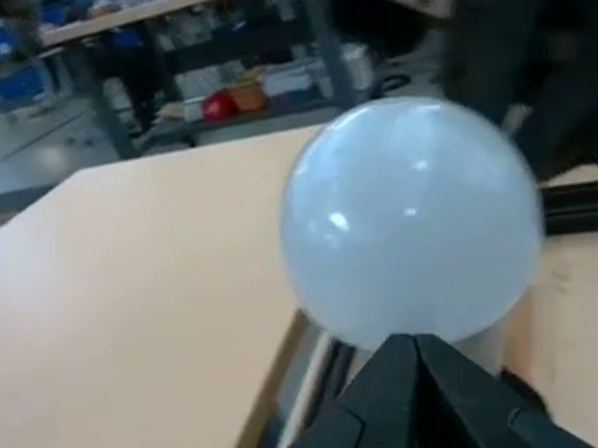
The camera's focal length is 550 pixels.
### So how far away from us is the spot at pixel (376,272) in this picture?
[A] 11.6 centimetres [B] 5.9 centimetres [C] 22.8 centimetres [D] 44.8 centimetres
A

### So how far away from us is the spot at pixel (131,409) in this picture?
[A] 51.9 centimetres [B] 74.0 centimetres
A

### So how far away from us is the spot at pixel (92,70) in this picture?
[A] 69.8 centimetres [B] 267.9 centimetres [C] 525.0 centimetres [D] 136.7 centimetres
B

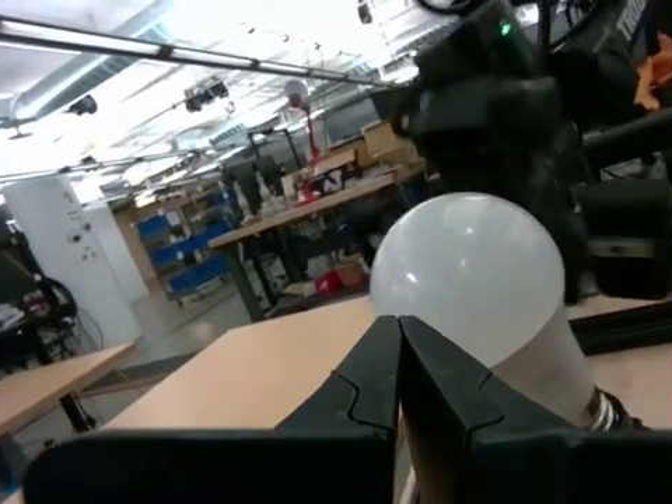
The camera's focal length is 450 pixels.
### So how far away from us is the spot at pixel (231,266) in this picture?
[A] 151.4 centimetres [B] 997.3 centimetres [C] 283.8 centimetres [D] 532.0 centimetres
C

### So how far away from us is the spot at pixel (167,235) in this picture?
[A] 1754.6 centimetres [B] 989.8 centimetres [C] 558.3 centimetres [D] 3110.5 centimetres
C

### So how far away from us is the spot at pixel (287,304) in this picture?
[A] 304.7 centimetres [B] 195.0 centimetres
A

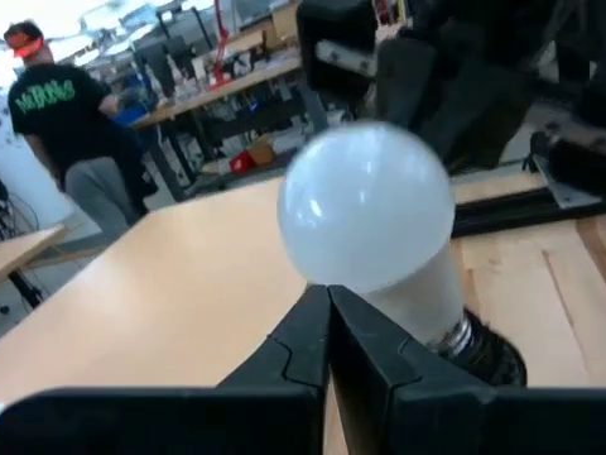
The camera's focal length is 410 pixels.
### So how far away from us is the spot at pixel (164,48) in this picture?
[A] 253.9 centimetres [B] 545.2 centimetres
A

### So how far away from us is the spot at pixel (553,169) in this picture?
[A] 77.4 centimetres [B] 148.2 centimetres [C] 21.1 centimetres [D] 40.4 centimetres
C

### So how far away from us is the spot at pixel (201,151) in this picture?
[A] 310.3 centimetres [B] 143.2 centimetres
A

